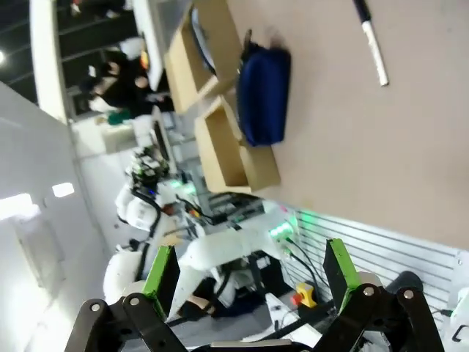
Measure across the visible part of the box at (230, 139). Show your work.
Physical size ≈ 24.8 cm
Opposite edges: (219, 97), (246, 193)
Size in the image = √((246 − 219)² + (193 − 97)²) = 100 px
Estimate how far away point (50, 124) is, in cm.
385.5
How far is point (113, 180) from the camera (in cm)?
517.6
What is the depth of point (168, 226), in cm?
108.1
